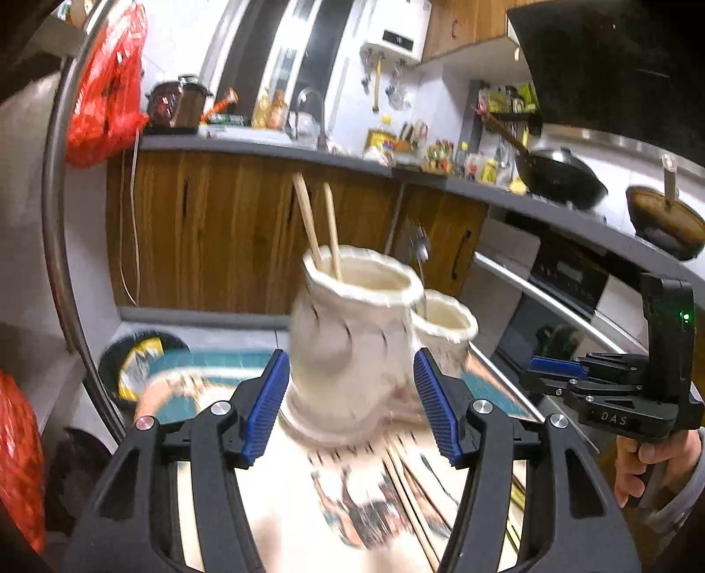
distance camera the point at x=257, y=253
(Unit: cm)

Approx. 101.1 cm.

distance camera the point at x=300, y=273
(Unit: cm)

Approx. 111.0 cm.

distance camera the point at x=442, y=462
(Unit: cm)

Approx. 21.3 cm.

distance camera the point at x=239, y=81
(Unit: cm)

Approx. 116.9 cm.

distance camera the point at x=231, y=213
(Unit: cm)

Approx. 90.7 cm.

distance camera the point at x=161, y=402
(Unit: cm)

Approx. 19.8 cm.

